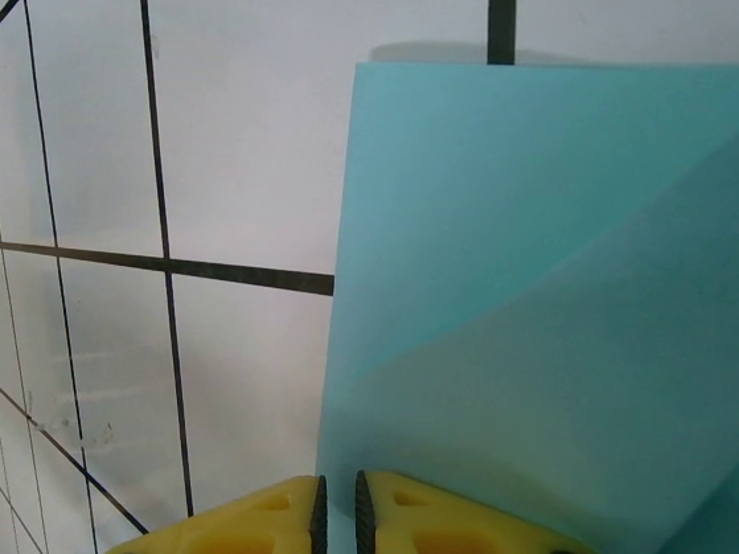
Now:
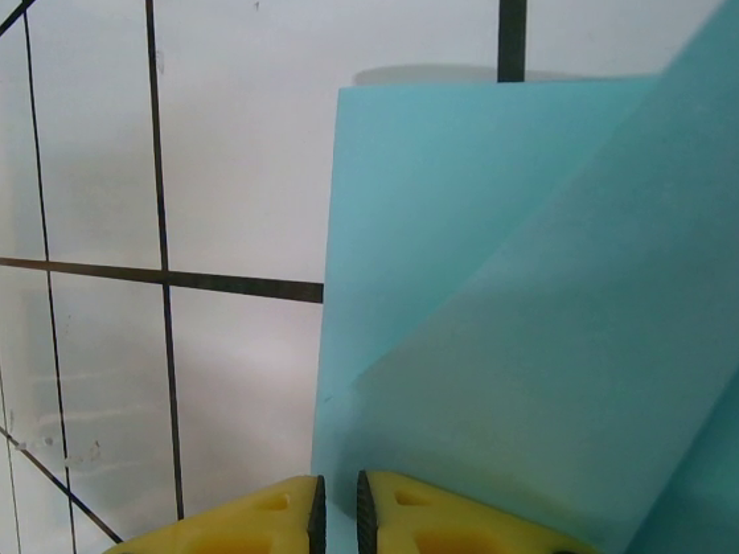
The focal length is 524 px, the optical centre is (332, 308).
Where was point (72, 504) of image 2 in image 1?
[88, 483]
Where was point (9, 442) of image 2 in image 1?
[29, 422]
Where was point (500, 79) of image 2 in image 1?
[492, 60]
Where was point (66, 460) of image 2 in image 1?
[82, 441]
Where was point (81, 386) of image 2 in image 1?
[92, 370]
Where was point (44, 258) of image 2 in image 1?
[53, 244]
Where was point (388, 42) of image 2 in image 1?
[377, 25]
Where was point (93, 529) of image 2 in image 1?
[108, 507]
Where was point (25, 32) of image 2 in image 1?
[25, 14]
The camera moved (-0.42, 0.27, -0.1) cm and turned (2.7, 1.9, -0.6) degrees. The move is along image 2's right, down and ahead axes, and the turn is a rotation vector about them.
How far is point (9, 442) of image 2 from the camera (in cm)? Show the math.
In image 1: (29, 422)
Lens distortion: small
With the camera's turn undone = (29, 422) rotated by (-2.7, -1.9, 0.6) degrees = (0, 447)
Parallax in x = 0 - 9 = -9 px, too small to triangulate
Depth ≈ 29.5 cm
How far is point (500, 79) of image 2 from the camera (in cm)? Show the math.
In image 1: (492, 60)
Lens distortion: small
With the camera's turn undone = (492, 60) rotated by (-2.7, -1.9, 0.6) degrees = (472, 93)
Parallax in x = 472 - 500 = -28 px
Pixels from centre = 472 - 332 = 140 px
Depth = (focal length * move right - pixels from centre * move ahead) / parallax = (524 * (-0.42) - 140 * (-0.1)) / (-28) = (-220.08 - (-14)) / (-28) = -206.08 / (-28) = 7.4 cm
